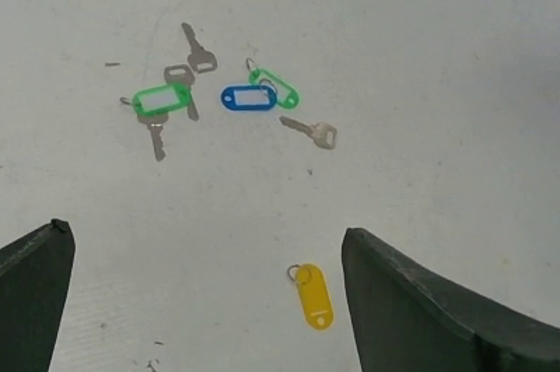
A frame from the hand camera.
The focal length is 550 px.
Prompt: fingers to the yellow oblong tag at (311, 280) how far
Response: About 28.3 cm straight-line.

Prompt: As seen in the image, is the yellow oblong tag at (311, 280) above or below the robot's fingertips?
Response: The yellow oblong tag at (311, 280) appears below the robot's fingertips in the image.

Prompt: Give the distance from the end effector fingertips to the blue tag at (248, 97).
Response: I estimate 33.3 cm.

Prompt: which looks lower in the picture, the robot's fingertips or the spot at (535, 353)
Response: In the picture, the spot at (535, 353) appears lower than the robot's fingertips.

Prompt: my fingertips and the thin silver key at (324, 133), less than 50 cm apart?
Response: Yep

